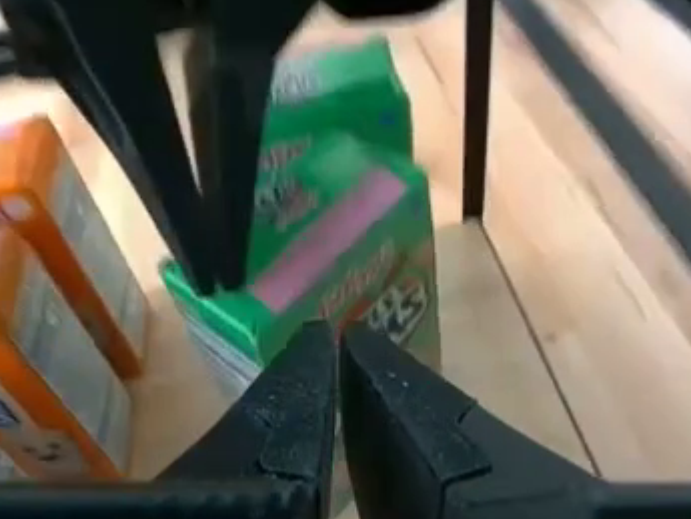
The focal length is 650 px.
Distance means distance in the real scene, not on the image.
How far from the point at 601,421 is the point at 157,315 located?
0.215 m

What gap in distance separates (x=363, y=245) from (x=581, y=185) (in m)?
0.273

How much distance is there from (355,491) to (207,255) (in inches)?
2.87

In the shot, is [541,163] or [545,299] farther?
[541,163]

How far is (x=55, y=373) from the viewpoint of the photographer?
21.2 centimetres

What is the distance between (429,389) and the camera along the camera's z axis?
0.080 m

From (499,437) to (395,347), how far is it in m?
0.028

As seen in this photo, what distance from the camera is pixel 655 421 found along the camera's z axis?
30.5 centimetres

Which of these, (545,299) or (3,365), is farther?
(545,299)

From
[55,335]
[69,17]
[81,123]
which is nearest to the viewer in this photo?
[69,17]

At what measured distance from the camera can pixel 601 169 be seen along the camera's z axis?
41.6 cm

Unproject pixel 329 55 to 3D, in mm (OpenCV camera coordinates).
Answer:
(-6, -74, 232)

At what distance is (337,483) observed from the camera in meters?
0.249

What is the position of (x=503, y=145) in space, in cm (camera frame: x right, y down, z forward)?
(10.4, -7.6, 44.3)

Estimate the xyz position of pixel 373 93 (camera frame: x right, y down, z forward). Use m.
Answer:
(0.009, -0.056, 0.217)

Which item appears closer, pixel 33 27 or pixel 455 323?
pixel 33 27

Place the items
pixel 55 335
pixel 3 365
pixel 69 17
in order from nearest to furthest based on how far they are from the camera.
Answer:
pixel 69 17
pixel 3 365
pixel 55 335

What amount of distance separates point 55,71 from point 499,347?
210 millimetres

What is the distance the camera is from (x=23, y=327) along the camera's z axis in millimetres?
195

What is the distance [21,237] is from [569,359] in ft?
0.839

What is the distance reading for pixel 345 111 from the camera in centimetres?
21.9

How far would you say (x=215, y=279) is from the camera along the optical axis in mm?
150

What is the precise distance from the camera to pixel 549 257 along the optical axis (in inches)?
14.76
